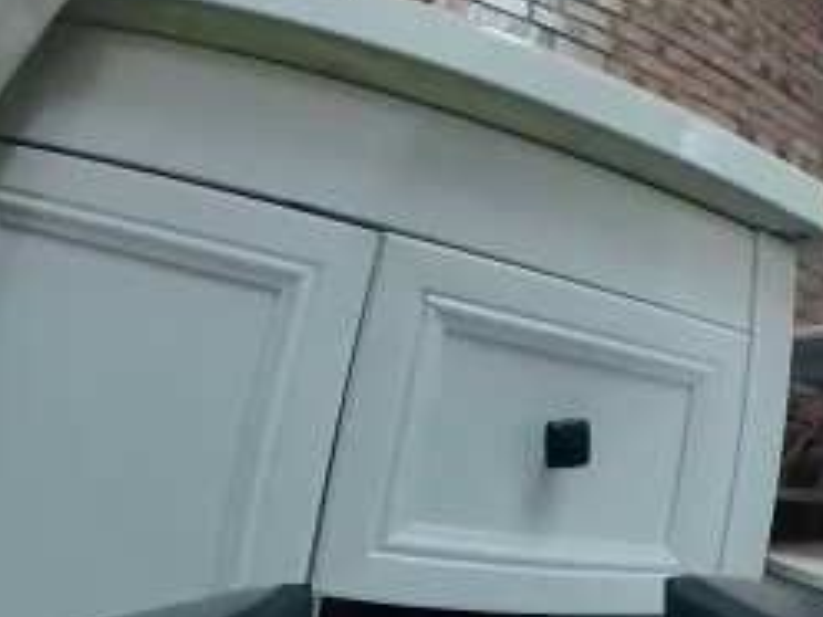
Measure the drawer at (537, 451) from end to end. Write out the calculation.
True span ~ 21.6 cm
Edge pixels: (506, 609), (571, 283)
Span in pixels = sqrt((571 - 506)**2 + (609 - 283)**2) = 332 px
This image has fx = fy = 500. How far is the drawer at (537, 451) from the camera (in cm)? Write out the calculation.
Depth = focal length * true span / span in pixels = 500 * 21.6 / 332 = 32.5 cm
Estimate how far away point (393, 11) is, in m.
0.286
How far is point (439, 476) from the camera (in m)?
0.296
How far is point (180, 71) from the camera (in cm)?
28.1
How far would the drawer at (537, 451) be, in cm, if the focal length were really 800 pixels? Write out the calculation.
Depth = focal length * true span / span in pixels = 800 * 21.6 / 332 = 52.0 cm
